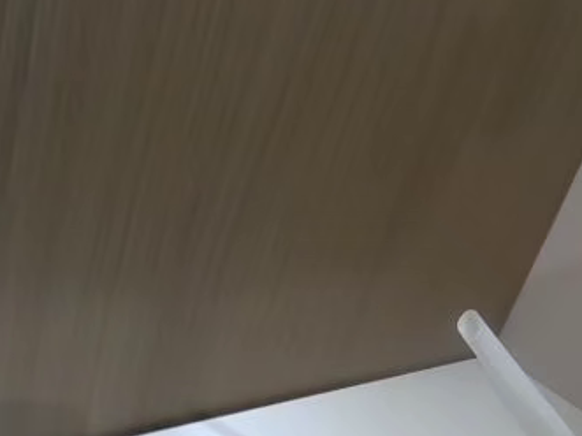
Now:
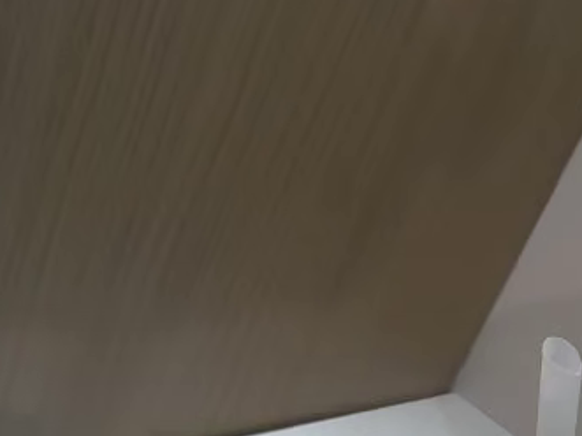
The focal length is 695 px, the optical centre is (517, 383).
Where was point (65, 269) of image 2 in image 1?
[142, 240]
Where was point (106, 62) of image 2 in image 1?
[173, 42]
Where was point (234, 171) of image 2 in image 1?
[288, 141]
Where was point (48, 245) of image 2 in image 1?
[127, 217]
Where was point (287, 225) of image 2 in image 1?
[336, 193]
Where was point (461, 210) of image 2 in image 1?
[497, 172]
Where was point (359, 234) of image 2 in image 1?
[402, 199]
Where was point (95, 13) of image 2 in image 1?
out of view
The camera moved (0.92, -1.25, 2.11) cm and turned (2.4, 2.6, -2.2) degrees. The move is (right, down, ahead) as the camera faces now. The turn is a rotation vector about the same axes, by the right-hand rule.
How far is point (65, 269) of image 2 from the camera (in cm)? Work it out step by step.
Same point in image 1: (142, 240)
Lens distortion: small
Corrected for the turn = (142, 240) rotated by (-2.4, -2.6, 2.2) degrees = (109, 252)
Parallax in x = 109 - 65 = 44 px
Pixels from centre = 109 - 517 = -408 px
Depth = (focal length * move right - pixels from centre * move ahead) / parallax = (695 * 0.92 - (-408) * 2.11) / 44 = (639.4 - (-860.88)) / 44 = 1500.28 / 44 = 34.1 cm
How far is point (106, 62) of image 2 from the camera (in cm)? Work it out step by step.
Same point in image 1: (173, 42)
Lens distortion: too large to triangulate
Depth ~ 29.4 cm
